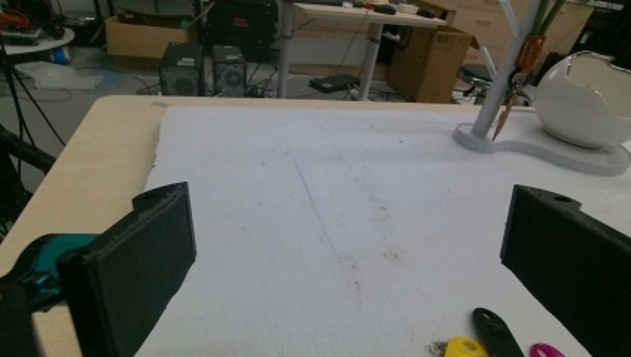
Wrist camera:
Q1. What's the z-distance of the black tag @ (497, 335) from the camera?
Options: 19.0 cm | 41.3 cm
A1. 19.0 cm

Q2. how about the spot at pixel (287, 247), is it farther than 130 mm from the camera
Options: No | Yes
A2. Yes

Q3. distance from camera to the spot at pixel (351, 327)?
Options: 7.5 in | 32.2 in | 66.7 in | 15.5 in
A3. 7.5 in

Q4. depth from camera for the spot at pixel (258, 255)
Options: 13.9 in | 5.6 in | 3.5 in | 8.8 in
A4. 8.8 in

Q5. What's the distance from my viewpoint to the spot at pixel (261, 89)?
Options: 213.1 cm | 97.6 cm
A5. 213.1 cm

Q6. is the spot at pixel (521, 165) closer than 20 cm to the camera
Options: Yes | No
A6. No

